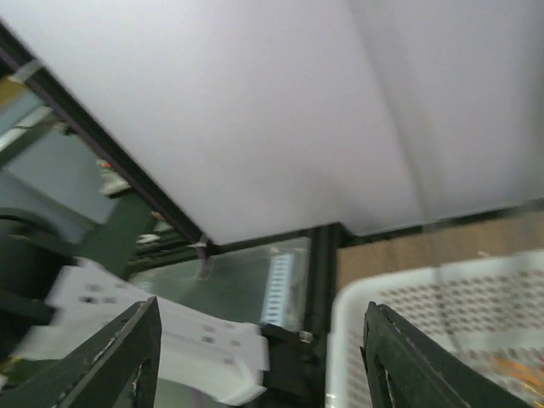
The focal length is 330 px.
Input: Question for the scene: gripper goes 0.1m ahead in its facing direction — is the white basket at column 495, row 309 still beyond it?
Output: yes
Input: To grab the white basket, do I steer left or right?
Output: right
